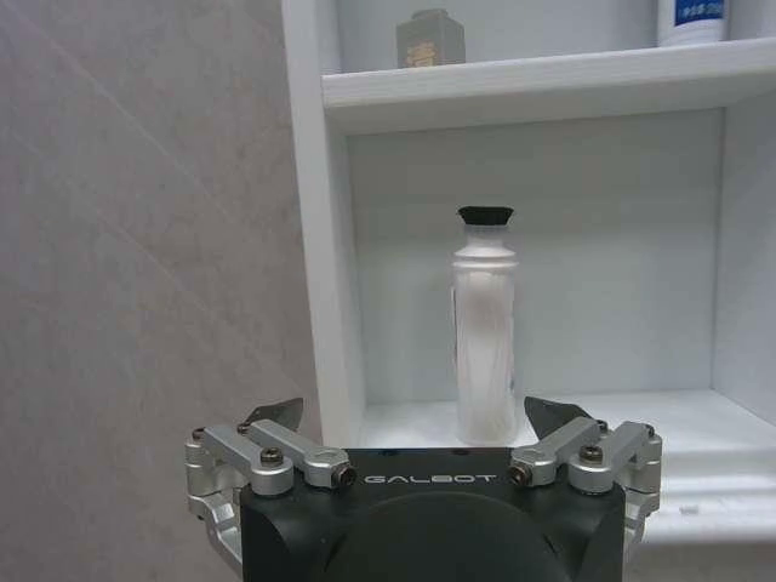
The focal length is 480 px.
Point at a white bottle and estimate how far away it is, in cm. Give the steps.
Location: (484, 334)
Opposite edges: (455, 326), (513, 326)
Apparent size = 513 - 455 = 58 px
Physical size ≈ 3.5 cm
Depth = focal length · physical size / apparent size = 480 · 3.5 / 58 = 29.0 cm
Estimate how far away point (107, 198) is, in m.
0.370
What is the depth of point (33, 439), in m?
0.410
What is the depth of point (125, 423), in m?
0.401
